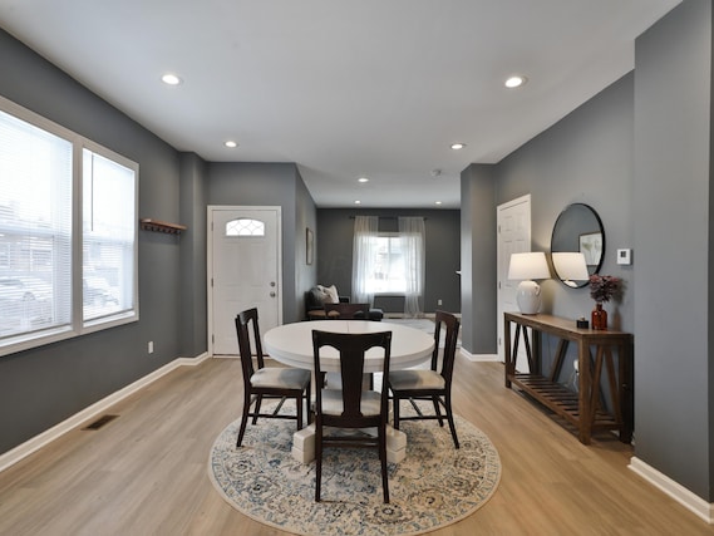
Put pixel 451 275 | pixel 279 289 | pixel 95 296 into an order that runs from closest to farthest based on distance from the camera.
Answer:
1. pixel 95 296
2. pixel 279 289
3. pixel 451 275

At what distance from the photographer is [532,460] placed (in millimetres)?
2276

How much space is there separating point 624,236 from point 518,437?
166 cm

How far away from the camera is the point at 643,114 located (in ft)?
6.97

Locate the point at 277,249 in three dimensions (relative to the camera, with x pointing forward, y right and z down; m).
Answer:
(4.60, -1.07, -0.25)

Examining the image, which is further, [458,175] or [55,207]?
[458,175]

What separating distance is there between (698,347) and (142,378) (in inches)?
168

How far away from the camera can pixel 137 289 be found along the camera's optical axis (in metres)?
3.38

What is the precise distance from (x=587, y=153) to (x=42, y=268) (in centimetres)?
426

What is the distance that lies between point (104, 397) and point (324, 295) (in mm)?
3430

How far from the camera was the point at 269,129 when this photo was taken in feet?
11.4

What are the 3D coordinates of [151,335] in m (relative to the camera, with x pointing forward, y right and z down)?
(3.63, -2.21, 0.72)

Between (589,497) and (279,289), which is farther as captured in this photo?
(279,289)

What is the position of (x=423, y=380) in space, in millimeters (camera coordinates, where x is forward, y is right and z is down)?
(2397, 445, 768)

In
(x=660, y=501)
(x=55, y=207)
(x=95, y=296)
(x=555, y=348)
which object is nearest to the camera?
(x=660, y=501)

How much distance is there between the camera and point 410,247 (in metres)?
8.40

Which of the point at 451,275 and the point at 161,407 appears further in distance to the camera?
the point at 451,275

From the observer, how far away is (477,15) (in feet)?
6.36

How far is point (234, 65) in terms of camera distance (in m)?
2.36

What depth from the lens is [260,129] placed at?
346 cm

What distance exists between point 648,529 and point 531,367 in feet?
6.75

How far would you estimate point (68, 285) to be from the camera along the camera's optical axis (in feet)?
8.26

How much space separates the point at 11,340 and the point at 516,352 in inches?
160
